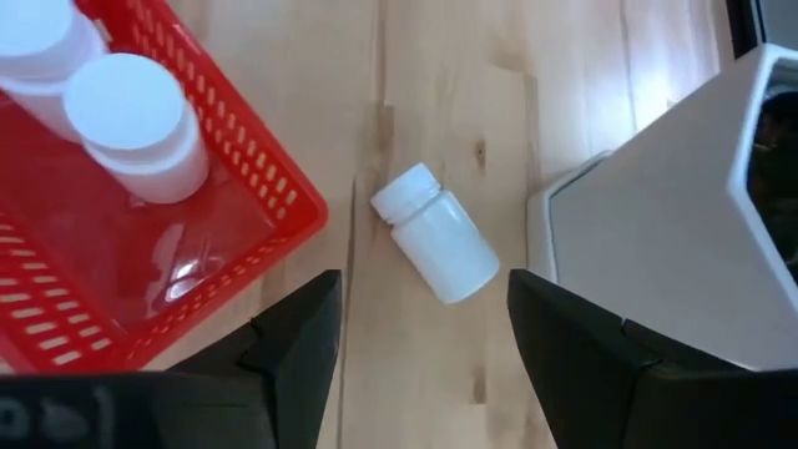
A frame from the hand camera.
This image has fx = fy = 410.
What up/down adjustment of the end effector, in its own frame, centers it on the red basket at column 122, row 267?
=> down: 0.030 m
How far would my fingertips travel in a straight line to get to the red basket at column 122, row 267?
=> 0.159 m
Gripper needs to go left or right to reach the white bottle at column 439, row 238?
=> right
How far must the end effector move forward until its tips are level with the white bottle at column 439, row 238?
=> 0.094 m
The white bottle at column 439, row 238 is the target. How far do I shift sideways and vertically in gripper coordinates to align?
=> right: 0.011 m, then down: 0.024 m
